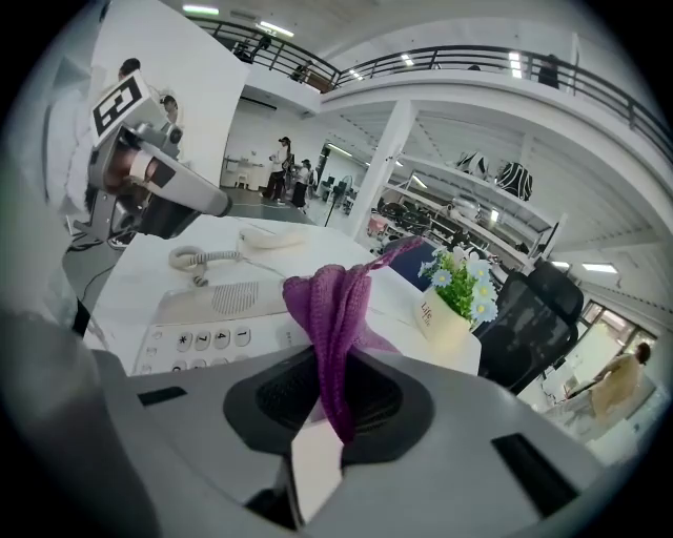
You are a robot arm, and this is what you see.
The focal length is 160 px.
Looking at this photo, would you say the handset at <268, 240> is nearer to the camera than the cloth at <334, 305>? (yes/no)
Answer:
no
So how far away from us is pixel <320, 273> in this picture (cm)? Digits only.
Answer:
11.2
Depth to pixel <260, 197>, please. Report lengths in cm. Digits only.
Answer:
388.3
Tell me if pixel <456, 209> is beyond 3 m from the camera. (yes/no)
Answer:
no
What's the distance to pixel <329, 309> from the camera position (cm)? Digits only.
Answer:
9.9
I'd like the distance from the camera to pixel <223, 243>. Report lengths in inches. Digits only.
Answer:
12.5
